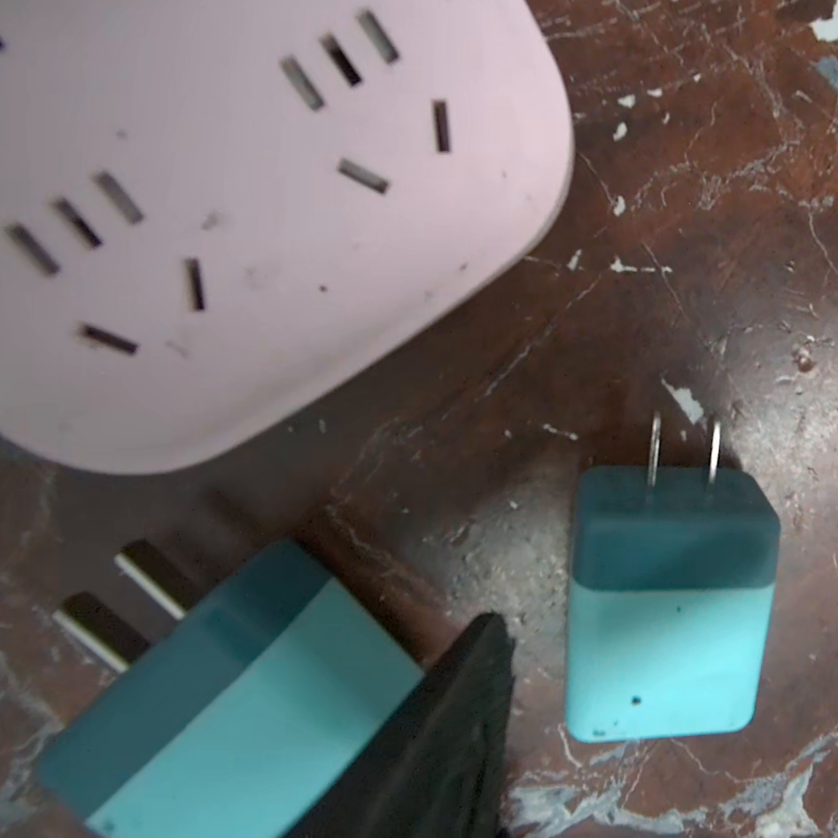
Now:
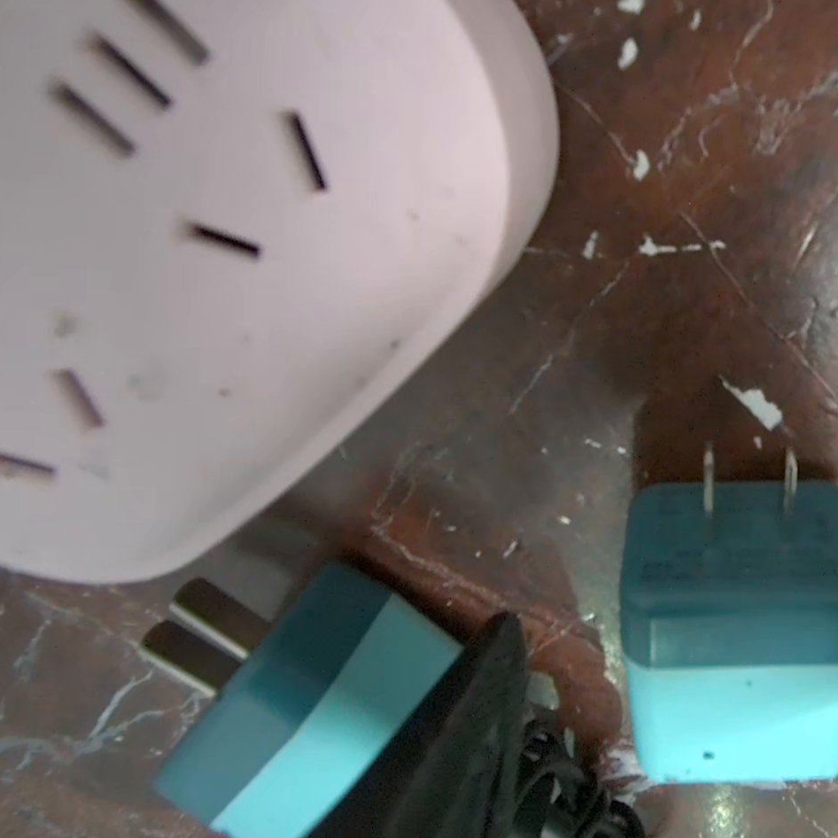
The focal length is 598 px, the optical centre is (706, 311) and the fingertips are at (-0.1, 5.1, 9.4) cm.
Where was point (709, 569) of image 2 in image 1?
[653, 507]
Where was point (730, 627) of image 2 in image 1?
[667, 552]
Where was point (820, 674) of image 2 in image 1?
[736, 598]
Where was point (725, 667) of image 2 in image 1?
[660, 591]
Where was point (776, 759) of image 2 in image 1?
[692, 704]
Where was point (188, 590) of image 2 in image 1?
[133, 547]
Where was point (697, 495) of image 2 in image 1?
[636, 470]
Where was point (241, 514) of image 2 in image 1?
[281, 410]
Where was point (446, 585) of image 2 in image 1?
[385, 575]
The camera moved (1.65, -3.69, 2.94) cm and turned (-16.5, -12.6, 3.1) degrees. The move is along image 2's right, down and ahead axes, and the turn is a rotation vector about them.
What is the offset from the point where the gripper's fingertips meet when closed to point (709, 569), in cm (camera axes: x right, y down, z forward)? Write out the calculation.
Match in image 1: (653, 507)
Lens distortion: small
Corrected for the turn = (653, 507) rotated by (16.5, 12.6, -3.1) degrees = (791, 327)
Shift in y = 327 - 569 = -242 px
Pixels from centre = 327 - 311 = 16 px
Depth = (focal length · move down - pixels from centre · move ahead) / shift = (598 · (-3.69) - 16 · 2.94) / (-242) = (-2206.62 - 47.04) / (-242) = -2253.66 / (-242) = 9.3 cm
Right of the camera ≈ 0.0 cm
Down from the camera ≈ 3.8 cm
Offset = (right, down, depth) - fingertips = (0.0, 3.8, 9.3) - (-0.1, 5.1, 9.4) = (0.1, -1.3, -0.1) cm
Between the fingers? maybe
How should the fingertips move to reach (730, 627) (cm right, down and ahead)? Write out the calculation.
Match in image 1: (667, 552)
Lens distortion: small
Corrected for the turn = (667, 552) rotated by (16.5, 12.6, -3.1) degrees = (806, 367)
Shift in y = 367 - 627 = -260 px
Pixels from centre = 367 - 311 = 56 px
Depth = (focal length · move down - pixels from centre · move ahead) / shift = (598 · (-3.69) - 56 · 2.94) / (-260) = (-2206.62 - 164.64) / (-260) = -2371.26 / (-260) = 9.1 cm
Right of the camera ≈ 0.4 cm
Down from the camera ≈ 4.5 cm
Offset = (right, down, depth) - fingertips = (0.4, 4.5, 9.1) - (-0.1, 5.1, 9.4) = (0.5, -0.6, -0.3) cm
Between the fingers? yes
